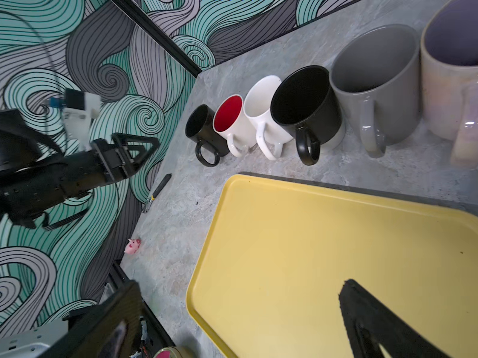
alignment offset from the tool axis to the black mug at (293, 105) = 4 in to the right, 1 in up
the black mug at (293, 105) depth along approach from fingertips = 11 in
the tall white mug at (271, 133) depth along approach from fingertips = 11 in
the tall white mug at (271, 133) side relative to gripper (left/right) = right
